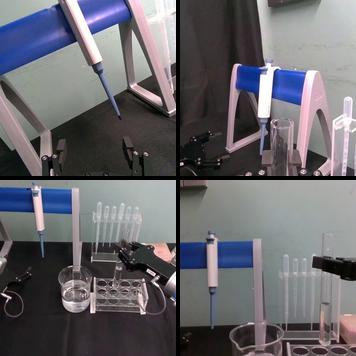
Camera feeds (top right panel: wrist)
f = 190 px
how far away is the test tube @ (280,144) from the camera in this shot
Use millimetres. 140 millimetres.
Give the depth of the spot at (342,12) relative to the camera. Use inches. 26.6 inches.
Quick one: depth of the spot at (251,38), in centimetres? 93.7 centimetres.
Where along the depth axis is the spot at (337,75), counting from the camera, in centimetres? 76.2 centimetres.
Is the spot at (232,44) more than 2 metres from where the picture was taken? No.
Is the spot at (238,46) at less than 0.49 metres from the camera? No.
